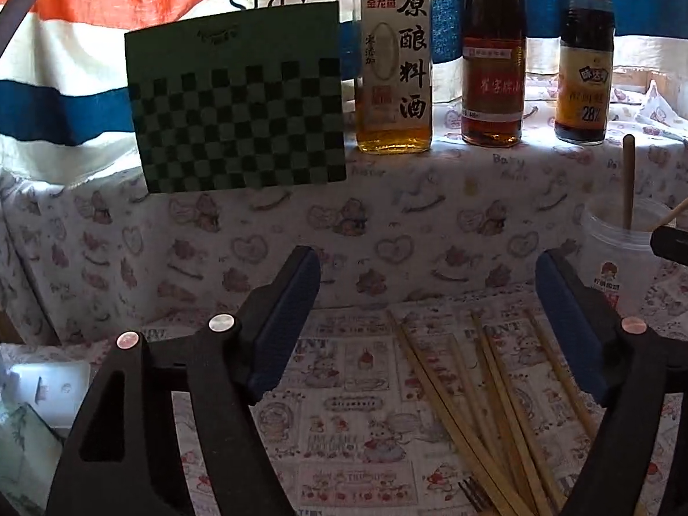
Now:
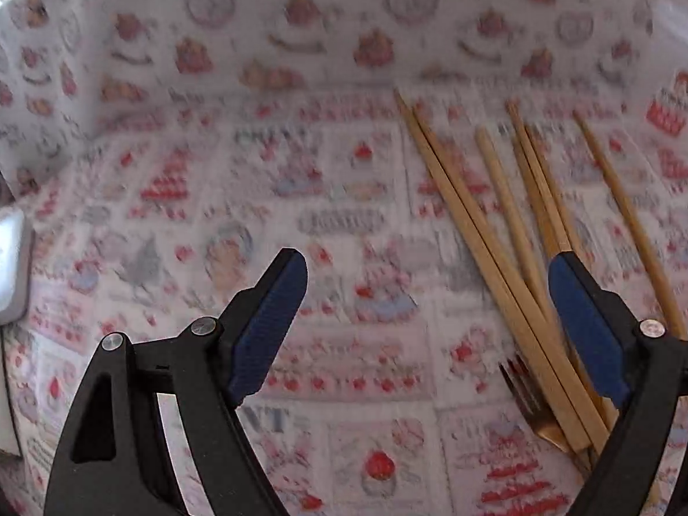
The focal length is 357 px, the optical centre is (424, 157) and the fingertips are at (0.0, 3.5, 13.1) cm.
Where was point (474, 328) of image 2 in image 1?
[444, 464]
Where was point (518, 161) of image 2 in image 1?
[478, 355]
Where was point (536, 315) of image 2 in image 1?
[484, 455]
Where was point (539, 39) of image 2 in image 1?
[495, 258]
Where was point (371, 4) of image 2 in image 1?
[365, 252]
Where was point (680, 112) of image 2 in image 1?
[612, 291]
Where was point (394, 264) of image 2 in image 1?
[390, 429]
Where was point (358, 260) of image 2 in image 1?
[366, 426]
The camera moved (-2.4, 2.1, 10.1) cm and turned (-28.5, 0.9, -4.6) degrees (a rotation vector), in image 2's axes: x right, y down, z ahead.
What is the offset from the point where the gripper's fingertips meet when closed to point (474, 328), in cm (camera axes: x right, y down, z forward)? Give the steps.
Same point in image 1: (444, 464)
Lens distortion: too large to triangulate
Depth by eye ≈ 14.0 cm
Right of the camera ≈ 2.2 cm
Down from the camera ≈ 7.4 cm
Offset = (right, down, depth) - fingertips = (2.2, 7.4, 14.0) - (0.0, 3.5, 13.1) = (2.2, 3.9, 0.9) cm
Between the fingers? no
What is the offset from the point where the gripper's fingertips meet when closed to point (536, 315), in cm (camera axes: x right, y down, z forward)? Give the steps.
Same point in image 1: (484, 455)
Lens distortion: too large to triangulate
Depth by eye ≈ 13.9 cm
Right of the camera ≈ 4.9 cm
Down from the camera ≈ 6.9 cm
Offset = (right, down, depth) - fingertips = (4.9, 6.9, 13.9) - (0.0, 3.5, 13.1) = (4.9, 3.4, 0.8) cm
Between the fingers? no
